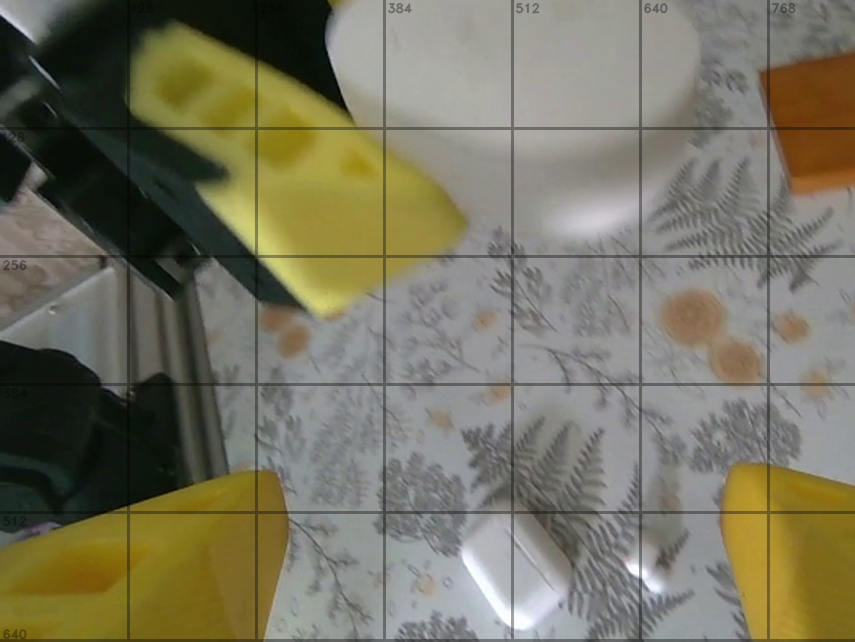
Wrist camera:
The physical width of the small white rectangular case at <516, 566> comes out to 6 cm.
